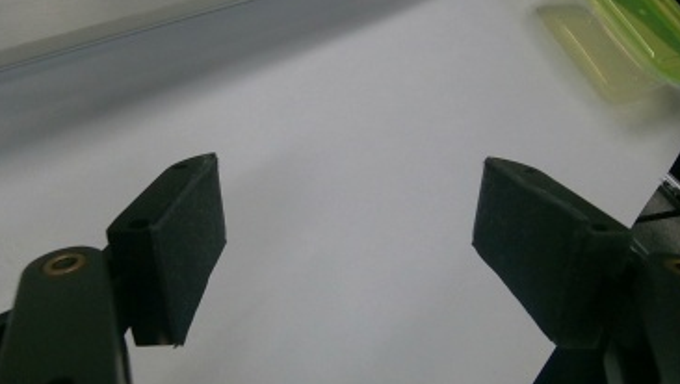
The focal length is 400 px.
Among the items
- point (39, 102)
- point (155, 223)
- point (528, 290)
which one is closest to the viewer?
point (155, 223)

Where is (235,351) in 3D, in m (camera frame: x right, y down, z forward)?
(-0.045, 0.069, 0.170)

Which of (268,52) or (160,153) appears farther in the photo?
(268,52)

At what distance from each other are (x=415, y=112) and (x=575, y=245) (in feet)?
0.691

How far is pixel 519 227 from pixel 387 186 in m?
0.148

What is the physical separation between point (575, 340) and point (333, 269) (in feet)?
0.435

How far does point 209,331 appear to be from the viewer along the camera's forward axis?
0.559ft

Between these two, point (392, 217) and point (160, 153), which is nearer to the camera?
point (160, 153)

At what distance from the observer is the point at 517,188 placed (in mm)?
94

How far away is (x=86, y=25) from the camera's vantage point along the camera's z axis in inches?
7.93

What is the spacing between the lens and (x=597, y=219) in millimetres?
78

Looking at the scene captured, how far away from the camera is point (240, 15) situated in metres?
0.259

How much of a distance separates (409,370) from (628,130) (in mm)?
309

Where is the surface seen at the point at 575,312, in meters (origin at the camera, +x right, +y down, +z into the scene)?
(0.046, 0.024, 0.080)

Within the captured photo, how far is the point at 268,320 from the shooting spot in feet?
0.596

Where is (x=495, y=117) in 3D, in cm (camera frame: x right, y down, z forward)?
(11.5, -5.5, 30.6)

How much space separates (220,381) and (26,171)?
0.412 feet

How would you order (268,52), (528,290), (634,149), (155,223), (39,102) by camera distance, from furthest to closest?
(634,149) > (268,52) > (39,102) > (528,290) > (155,223)

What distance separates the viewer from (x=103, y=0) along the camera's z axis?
211 millimetres

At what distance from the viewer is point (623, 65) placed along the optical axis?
0.408 metres

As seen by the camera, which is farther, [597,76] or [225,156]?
[597,76]

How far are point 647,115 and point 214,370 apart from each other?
1.399 feet

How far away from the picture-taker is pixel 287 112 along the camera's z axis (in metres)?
0.239
